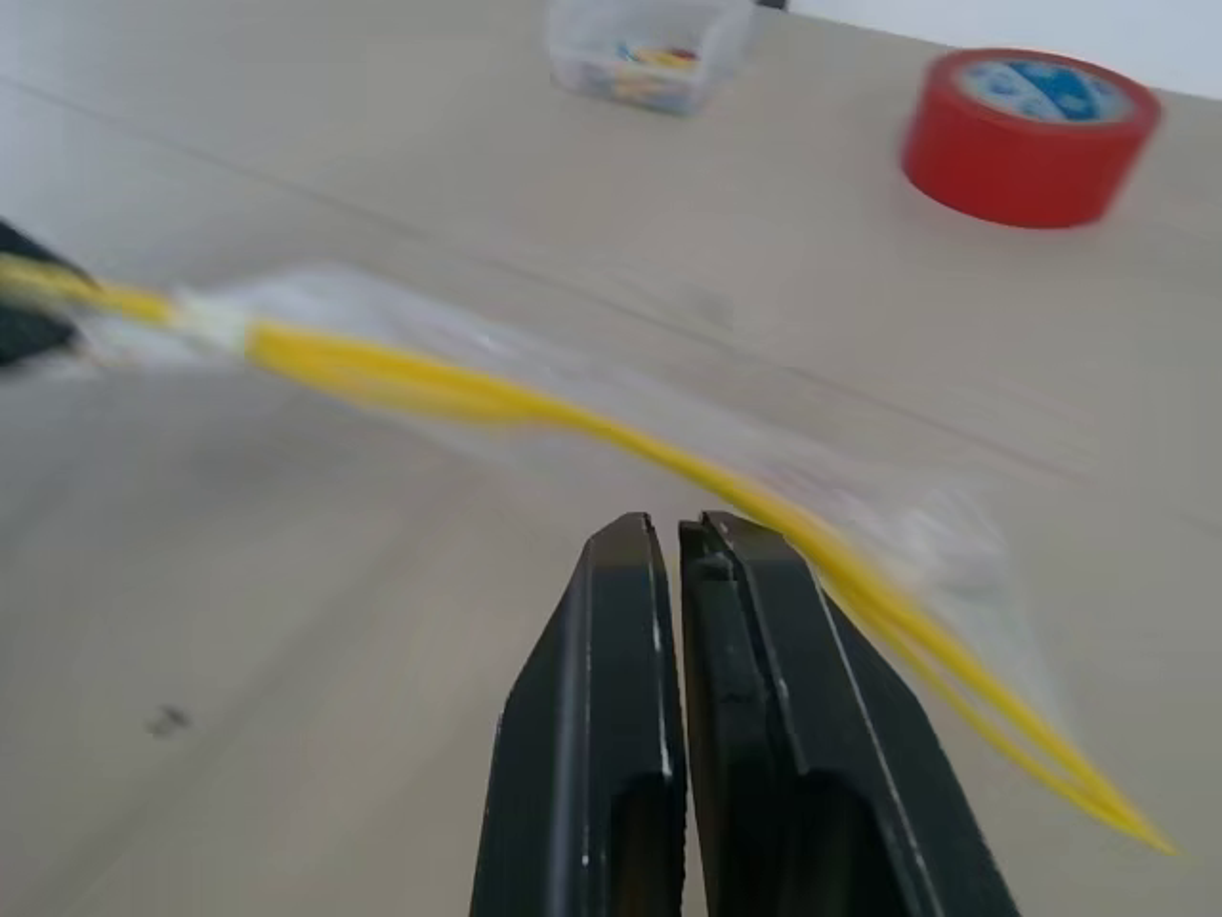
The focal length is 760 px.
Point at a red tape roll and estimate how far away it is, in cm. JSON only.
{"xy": [1028, 134], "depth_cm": 36.7}
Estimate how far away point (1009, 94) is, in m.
0.39
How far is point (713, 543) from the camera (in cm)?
8.1
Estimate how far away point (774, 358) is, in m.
0.29
